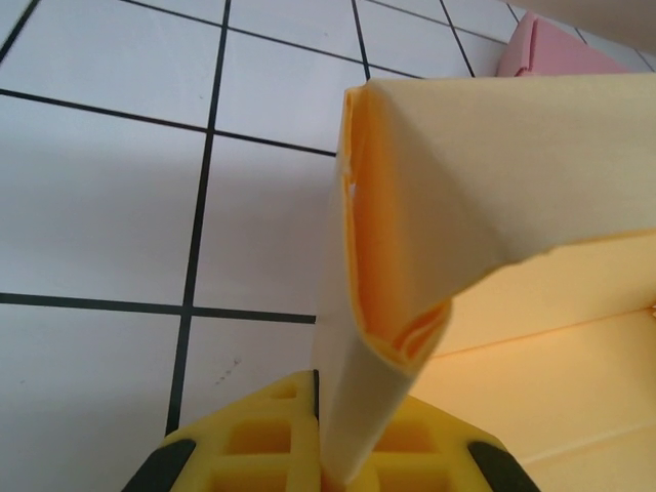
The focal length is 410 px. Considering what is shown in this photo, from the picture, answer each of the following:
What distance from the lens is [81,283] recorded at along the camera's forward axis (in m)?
0.148

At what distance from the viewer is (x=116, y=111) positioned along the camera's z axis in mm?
197

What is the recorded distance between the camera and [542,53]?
0.297 meters

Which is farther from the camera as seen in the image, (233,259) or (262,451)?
(233,259)

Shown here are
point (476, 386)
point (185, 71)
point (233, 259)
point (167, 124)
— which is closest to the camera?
point (476, 386)

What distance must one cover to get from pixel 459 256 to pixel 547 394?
0.432 feet

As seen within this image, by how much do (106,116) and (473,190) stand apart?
194mm

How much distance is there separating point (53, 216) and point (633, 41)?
68.3cm

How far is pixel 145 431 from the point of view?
13.0 cm

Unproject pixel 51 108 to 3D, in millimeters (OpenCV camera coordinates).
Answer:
(-127, -65, 186)

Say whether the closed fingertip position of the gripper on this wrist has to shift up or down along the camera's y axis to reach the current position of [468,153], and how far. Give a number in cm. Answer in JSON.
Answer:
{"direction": "up", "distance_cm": 4.9}

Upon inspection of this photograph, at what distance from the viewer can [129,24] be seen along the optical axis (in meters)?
0.235

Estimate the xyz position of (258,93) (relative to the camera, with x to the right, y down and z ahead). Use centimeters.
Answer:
(-3.9, -9.1, 23.7)

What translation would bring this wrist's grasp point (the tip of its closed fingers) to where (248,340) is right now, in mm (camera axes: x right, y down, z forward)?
(-31, 1, 63)

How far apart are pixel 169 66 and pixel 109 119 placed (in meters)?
0.055

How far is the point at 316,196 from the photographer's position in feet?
0.680

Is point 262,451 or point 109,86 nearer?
point 262,451

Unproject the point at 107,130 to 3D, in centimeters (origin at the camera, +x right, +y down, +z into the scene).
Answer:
(-10.3, -5.5, 18.9)

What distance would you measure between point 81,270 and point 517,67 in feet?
0.969

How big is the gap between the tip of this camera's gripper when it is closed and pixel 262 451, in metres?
0.024

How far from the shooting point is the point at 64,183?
16.7 cm

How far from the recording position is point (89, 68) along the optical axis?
0.678ft

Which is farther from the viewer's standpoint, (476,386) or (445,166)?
(476,386)

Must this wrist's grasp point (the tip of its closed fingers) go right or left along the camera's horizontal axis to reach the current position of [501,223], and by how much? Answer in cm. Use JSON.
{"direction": "right", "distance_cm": 2.1}

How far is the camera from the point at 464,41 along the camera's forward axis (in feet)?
1.199

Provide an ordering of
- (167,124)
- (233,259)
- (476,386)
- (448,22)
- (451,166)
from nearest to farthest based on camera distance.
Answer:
(451,166) < (476,386) < (233,259) < (167,124) < (448,22)

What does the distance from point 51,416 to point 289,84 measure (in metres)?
0.209
